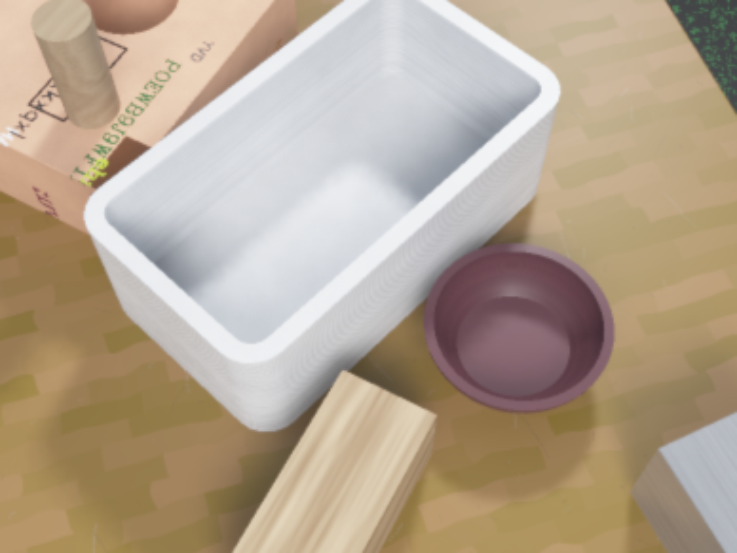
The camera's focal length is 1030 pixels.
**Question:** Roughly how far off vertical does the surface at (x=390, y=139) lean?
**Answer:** around 90 deg

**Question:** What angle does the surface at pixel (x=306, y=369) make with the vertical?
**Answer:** around 0 deg

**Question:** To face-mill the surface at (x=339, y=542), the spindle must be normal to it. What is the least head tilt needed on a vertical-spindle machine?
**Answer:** around 0 deg

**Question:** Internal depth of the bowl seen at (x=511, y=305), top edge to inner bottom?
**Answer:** around 2.1 centimeters

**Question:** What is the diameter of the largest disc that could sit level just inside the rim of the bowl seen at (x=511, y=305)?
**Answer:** around 7.5 centimeters

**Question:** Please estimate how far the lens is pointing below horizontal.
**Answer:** around 59 deg

